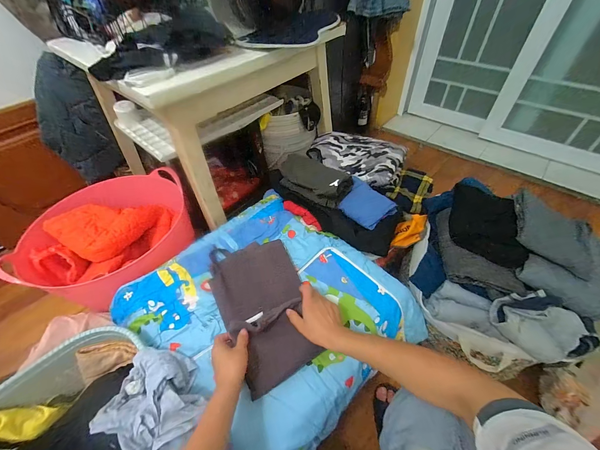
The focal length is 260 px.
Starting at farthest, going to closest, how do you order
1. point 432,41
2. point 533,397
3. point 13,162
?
point 432,41, point 13,162, point 533,397

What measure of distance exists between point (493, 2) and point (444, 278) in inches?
55.43

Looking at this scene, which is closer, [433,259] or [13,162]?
[433,259]

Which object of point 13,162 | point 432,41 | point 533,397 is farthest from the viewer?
point 432,41

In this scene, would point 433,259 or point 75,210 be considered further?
point 75,210

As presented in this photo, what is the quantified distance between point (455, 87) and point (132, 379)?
1924 mm

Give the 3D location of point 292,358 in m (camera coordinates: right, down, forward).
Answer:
(-0.014, 0.268, 0.520)

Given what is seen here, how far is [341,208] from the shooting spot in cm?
77.3

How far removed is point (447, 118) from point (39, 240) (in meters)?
1.983

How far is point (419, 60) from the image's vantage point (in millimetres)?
1512

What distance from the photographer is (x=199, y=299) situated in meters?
0.610

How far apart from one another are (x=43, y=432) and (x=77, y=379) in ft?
0.324

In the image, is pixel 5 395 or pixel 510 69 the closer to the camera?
pixel 5 395

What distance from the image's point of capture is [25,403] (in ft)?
1.643

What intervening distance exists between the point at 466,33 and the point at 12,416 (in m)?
2.117

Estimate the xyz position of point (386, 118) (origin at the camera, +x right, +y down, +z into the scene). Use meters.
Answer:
(0.581, -0.715, 1.745)

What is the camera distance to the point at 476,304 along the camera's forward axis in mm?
595

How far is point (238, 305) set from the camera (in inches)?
23.65

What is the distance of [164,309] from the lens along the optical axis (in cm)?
60.0

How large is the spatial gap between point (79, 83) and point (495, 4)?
1.789 metres

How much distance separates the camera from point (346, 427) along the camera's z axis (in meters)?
0.709

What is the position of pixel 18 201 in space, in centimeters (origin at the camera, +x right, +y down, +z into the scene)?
(-119.7, -10.0, 110.1)

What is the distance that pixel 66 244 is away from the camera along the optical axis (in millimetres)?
759
